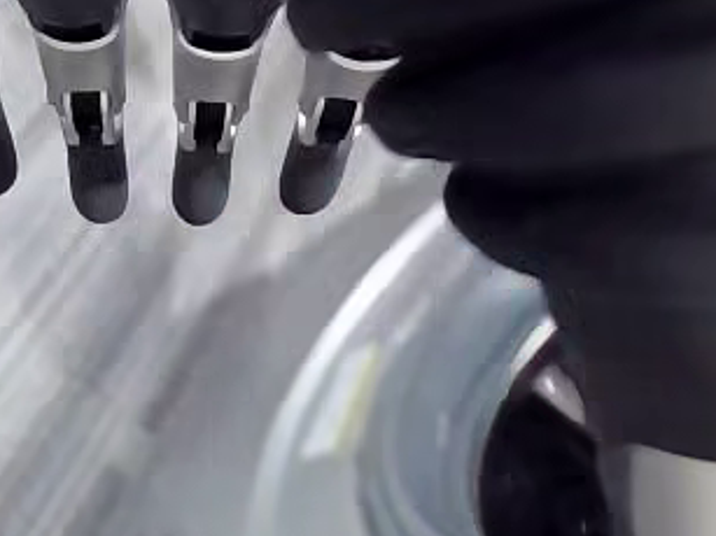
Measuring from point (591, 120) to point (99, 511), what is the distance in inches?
23.40

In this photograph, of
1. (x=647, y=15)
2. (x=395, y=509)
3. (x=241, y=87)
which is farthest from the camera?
(x=395, y=509)

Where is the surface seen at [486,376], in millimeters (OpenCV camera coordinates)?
(78, 69, 461)

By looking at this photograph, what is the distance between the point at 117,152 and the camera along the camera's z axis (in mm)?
170

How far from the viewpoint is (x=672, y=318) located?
6.6cm

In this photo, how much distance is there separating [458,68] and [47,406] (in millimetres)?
586

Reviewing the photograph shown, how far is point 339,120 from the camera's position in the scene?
0.15 m

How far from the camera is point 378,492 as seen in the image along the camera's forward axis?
0.44 m

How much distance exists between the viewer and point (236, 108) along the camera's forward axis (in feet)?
0.52

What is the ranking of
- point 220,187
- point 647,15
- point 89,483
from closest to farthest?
point 647,15 < point 220,187 < point 89,483

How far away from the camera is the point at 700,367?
0.07 metres

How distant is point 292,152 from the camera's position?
0.17 m

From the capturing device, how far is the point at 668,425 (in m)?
0.08

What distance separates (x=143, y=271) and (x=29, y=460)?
0.21m

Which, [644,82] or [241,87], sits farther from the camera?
[241,87]

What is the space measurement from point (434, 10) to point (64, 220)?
0.64 meters

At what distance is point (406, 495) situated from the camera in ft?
1.38

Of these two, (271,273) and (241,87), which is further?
(271,273)

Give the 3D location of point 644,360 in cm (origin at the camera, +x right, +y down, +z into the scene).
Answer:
(2.6, 0.9, 7.1)

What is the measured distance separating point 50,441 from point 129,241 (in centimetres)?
20.7

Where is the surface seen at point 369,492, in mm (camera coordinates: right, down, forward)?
(6, 142, 444)

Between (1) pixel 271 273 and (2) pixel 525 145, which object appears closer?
(2) pixel 525 145
